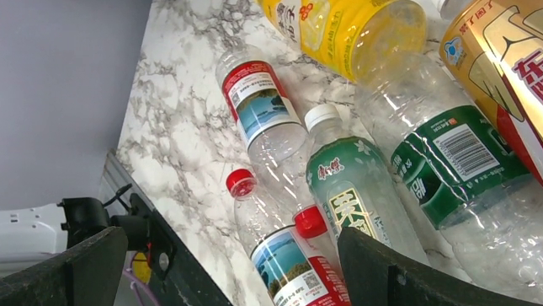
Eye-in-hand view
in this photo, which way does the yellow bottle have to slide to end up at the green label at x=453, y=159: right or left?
right
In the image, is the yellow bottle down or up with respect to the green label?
up
